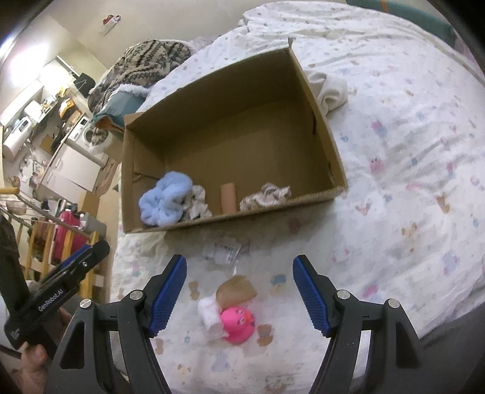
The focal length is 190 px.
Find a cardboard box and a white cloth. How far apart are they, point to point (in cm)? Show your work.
Cardboard box: at (250, 125), depth ≈ 28.0 cm
White cloth: at (270, 196), depth ≈ 20.6 cm
Gap across the image ≈ 12.3 cm
Depth gap = 28.0 − 20.6 = 7.4 cm
Straight-line distance = √(gap across the image² + depth gap²) = √(12.3² + 7.4²) = 14.4 cm
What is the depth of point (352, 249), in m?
0.17
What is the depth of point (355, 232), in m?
0.18
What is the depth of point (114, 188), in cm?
113.6
